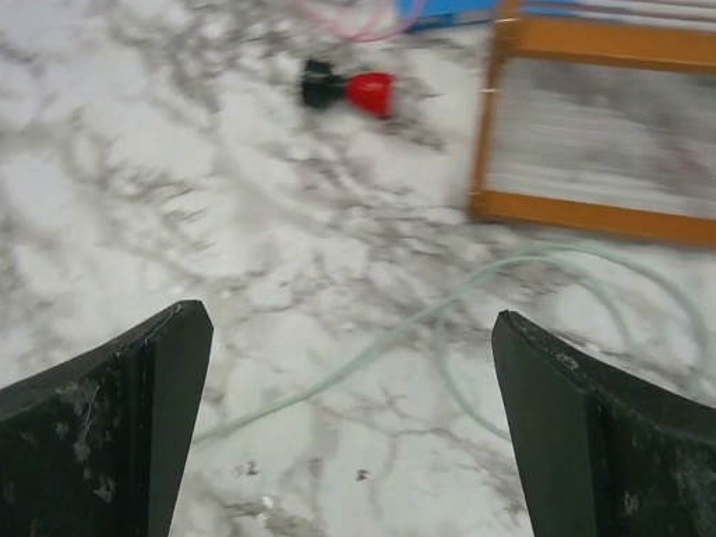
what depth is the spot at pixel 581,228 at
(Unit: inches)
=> About 15.6 in.
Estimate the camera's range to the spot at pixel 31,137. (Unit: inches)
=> That's 19.9 in.
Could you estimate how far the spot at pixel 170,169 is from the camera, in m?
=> Close to 0.476 m.
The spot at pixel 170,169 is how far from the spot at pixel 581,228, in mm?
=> They're about 341 mm apart.
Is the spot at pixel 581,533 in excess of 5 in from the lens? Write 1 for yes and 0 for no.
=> 0
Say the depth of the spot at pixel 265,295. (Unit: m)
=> 0.432 m.
